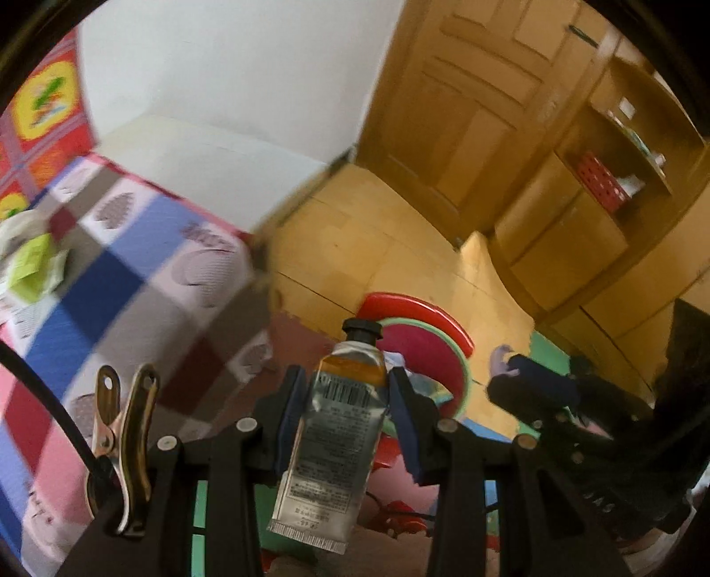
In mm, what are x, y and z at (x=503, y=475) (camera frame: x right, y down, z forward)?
(50, 53, 61)

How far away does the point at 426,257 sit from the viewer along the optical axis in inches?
52.23

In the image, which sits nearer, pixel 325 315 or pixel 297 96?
pixel 297 96

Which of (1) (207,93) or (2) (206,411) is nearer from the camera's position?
(2) (206,411)

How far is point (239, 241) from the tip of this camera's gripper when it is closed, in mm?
148

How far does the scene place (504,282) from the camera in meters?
1.358

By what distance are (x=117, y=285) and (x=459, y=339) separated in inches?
23.71

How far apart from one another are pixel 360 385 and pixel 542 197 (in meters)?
1.420

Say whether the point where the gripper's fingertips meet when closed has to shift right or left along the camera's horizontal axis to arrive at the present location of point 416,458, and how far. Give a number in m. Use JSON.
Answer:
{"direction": "right", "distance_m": 0.022}

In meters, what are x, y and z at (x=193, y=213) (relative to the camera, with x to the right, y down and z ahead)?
(-0.136, -0.082, 0.212)

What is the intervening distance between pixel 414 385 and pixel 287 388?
53.8 centimetres

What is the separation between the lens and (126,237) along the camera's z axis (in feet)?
0.617

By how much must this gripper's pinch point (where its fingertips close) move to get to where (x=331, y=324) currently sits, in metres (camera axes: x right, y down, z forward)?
(-0.044, 0.047, 0.914)

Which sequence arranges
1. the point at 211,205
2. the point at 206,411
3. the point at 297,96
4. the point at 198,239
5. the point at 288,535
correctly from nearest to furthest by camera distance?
1. the point at 288,535
2. the point at 198,239
3. the point at 211,205
4. the point at 206,411
5. the point at 297,96

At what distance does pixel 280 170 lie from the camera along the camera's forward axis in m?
0.270

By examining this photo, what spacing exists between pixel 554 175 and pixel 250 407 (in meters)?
1.622

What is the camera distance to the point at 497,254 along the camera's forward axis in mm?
1377

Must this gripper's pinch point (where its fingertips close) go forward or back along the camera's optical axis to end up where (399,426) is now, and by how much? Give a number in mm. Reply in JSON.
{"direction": "back", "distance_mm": 38}

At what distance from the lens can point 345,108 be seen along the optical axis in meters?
1.072

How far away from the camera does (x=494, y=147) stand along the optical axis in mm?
937

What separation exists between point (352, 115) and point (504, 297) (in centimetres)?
128.8

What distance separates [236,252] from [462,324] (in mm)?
1169

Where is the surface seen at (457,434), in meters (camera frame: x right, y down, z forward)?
(0.035, 0.040, 0.071)

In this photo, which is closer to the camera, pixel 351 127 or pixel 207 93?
pixel 207 93

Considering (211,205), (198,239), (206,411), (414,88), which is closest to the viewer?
(198,239)

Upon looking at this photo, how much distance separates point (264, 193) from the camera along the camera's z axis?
0.811 feet

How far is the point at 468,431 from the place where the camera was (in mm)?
72
